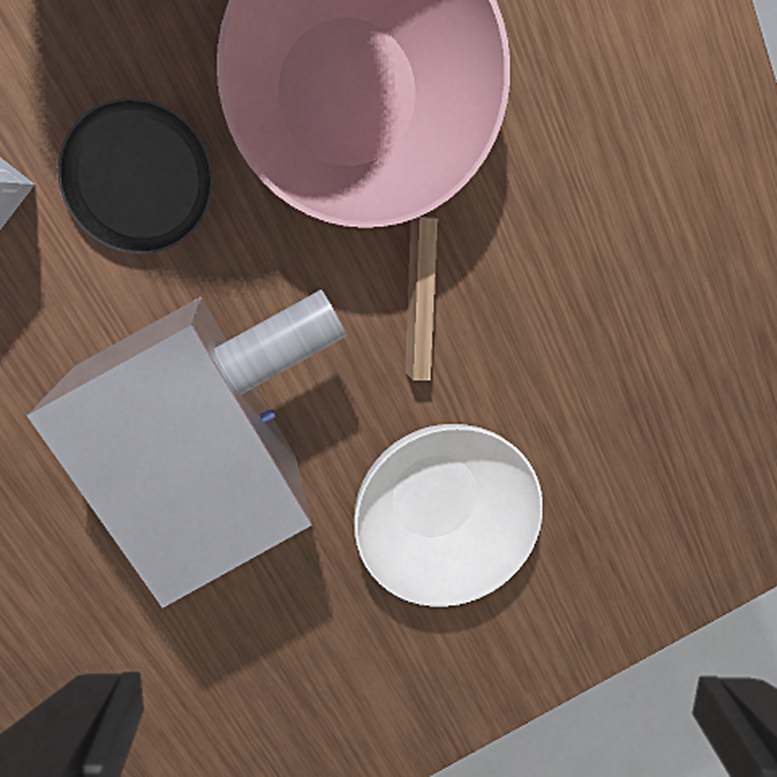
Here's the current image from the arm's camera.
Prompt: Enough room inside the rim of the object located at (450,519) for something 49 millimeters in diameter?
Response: yes

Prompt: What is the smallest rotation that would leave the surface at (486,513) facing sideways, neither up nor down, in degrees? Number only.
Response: 60

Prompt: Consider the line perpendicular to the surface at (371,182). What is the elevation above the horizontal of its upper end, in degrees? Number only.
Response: 34

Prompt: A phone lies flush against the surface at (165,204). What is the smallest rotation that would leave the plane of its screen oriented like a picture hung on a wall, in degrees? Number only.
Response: 90

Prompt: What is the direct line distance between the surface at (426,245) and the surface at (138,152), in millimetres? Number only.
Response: 153

